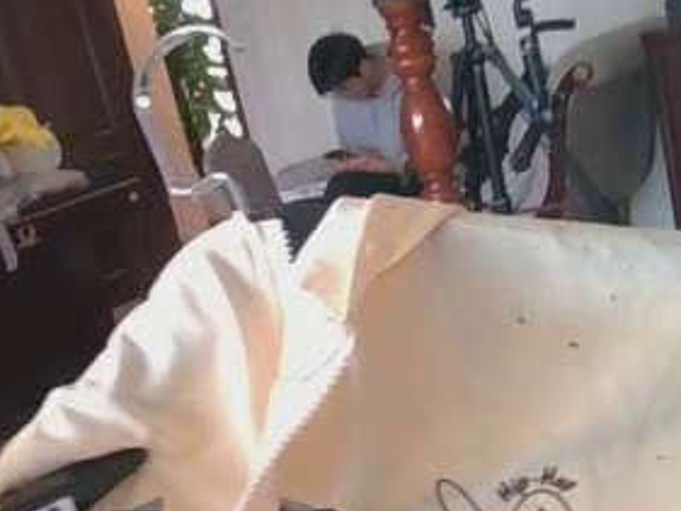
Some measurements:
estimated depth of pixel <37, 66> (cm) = 487
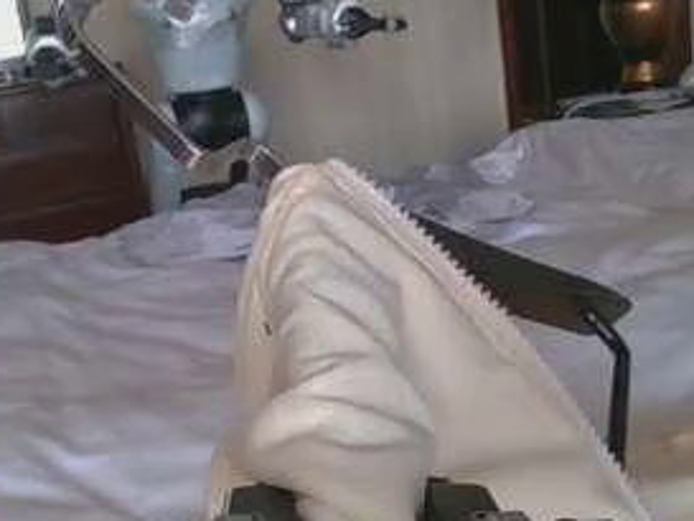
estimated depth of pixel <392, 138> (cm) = 401
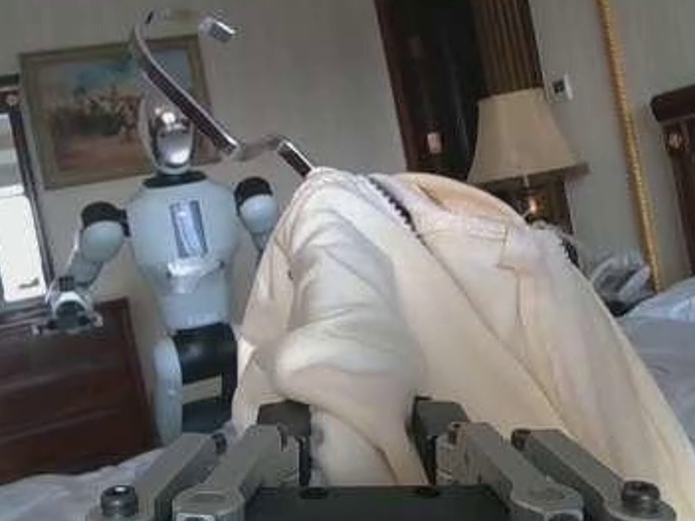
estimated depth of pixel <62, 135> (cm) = 336
